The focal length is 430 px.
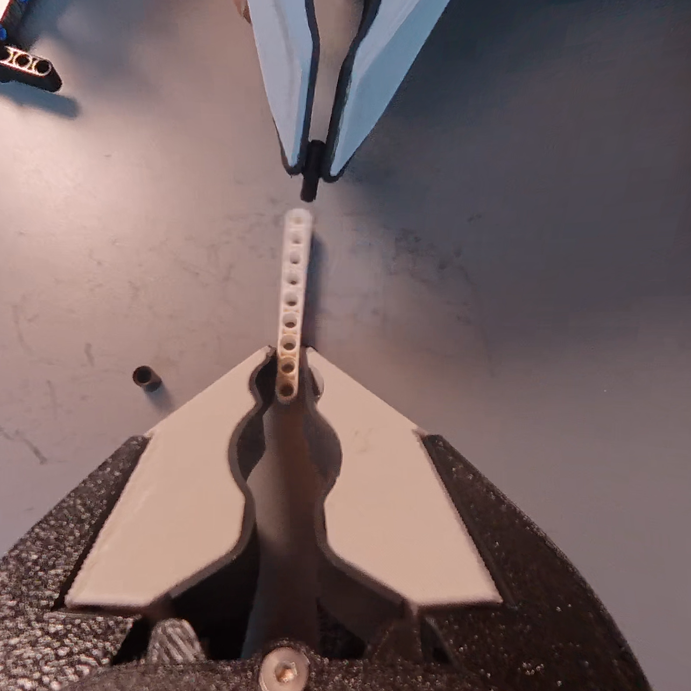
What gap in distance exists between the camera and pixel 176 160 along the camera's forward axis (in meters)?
0.175

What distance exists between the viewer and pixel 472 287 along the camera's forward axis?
173 mm

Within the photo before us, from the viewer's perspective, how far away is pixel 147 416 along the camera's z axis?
0.461 feet

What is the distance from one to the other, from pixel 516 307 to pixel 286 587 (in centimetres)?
12.8

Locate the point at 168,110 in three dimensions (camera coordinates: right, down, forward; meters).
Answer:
(-0.073, -0.094, 0.182)

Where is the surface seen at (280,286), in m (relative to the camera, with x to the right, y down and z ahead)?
(-0.025, -0.021, 0.163)

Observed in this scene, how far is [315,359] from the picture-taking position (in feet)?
0.419

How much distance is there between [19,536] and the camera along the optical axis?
122 mm

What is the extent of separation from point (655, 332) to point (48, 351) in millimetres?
219

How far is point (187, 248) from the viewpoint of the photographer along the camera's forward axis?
16.3 cm

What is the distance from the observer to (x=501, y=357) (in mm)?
164

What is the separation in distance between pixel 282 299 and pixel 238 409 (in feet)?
0.198

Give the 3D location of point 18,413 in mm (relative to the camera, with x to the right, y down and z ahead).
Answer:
(-112, 23, 134)

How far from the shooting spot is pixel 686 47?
22.3cm

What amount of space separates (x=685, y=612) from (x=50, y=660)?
0.179 meters

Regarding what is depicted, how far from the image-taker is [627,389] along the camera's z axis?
16.6 cm
